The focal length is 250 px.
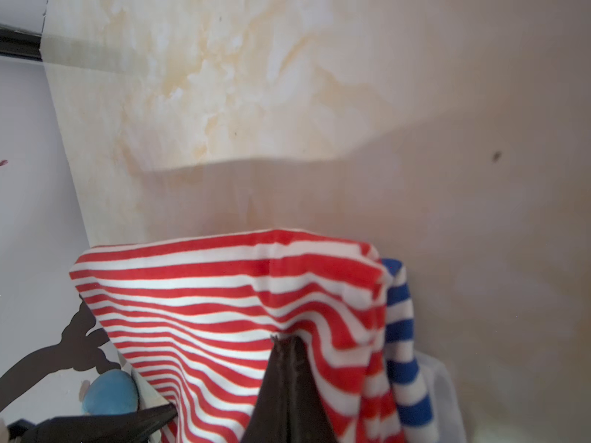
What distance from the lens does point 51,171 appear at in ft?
1.44

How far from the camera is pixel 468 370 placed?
72 millimetres

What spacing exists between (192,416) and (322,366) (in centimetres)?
14.8

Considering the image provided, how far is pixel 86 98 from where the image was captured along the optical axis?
0.26 meters

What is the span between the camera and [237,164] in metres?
0.12

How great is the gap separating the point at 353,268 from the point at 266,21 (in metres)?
0.09

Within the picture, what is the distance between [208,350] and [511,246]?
5.44 inches

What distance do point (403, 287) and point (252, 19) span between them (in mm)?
104

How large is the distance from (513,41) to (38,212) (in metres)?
0.64

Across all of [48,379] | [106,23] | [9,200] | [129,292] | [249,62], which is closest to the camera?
[249,62]

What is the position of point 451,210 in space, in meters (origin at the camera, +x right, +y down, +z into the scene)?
(0.040, -0.003, 0.065)

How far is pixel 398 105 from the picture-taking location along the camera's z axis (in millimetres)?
67

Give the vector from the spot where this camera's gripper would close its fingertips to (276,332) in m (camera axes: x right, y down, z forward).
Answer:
(-0.004, -0.006, 0.003)

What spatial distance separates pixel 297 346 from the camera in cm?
8.7

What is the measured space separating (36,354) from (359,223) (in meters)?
0.66

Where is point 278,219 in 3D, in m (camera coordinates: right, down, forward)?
(-0.008, -0.001, 0.107)

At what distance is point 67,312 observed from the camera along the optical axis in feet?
1.56

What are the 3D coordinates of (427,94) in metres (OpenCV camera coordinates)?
(0.033, -0.030, 0.062)

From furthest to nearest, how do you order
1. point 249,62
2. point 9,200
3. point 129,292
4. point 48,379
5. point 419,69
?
1. point 48,379
2. point 9,200
3. point 129,292
4. point 249,62
5. point 419,69

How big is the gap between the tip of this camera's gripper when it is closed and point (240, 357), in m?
0.04

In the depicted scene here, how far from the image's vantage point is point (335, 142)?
0.08 meters

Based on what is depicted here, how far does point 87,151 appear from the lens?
30.8cm

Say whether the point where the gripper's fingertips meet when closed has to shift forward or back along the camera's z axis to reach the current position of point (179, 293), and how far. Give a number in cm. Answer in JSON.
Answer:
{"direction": "forward", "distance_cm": 3.0}

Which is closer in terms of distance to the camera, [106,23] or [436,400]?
[436,400]

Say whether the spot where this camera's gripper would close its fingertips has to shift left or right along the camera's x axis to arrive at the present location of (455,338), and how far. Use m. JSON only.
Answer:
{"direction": "right", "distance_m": 0.049}

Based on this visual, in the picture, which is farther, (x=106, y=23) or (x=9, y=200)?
(x=9, y=200)

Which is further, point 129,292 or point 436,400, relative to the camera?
point 129,292
